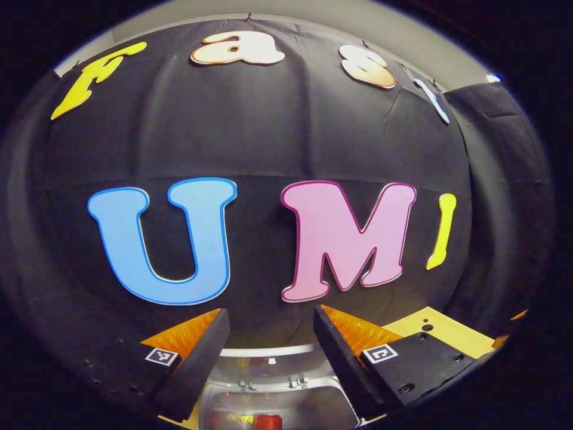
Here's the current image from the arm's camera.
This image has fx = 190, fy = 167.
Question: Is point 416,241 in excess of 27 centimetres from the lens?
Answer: yes

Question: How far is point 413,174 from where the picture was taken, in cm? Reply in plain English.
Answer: Looking through the camera, point 413,174 is about 41.3 centimetres away.

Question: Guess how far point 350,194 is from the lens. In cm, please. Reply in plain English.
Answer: The image puts point 350,194 at a depth of 38.2 centimetres.

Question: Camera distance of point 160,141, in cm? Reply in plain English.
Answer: From the viewpoint of this photo, point 160,141 is 27.3 centimetres away.

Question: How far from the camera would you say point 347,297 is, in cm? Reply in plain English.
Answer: The distance between the lens and point 347,297 is 44.6 centimetres.

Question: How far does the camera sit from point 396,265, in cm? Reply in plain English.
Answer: The scene depth at point 396,265 is 45.9 centimetres.

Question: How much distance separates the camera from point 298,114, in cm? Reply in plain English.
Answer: The range from the camera to point 298,114 is 32.8 centimetres.

